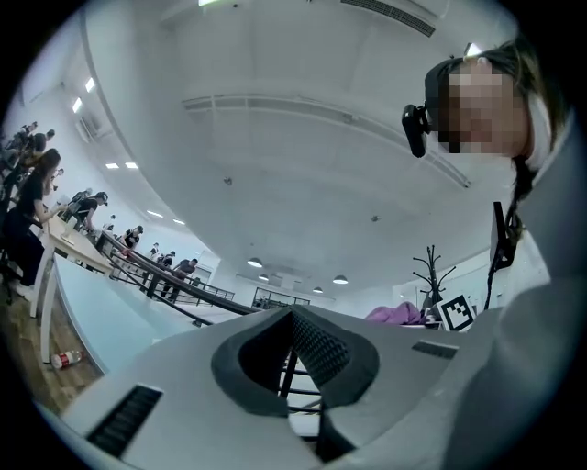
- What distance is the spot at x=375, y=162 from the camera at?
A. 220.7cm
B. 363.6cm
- A
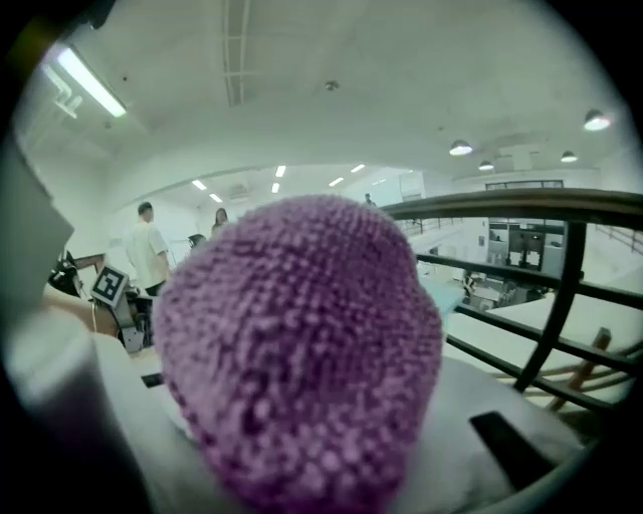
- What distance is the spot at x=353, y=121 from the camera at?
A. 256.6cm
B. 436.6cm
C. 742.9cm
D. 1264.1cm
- A
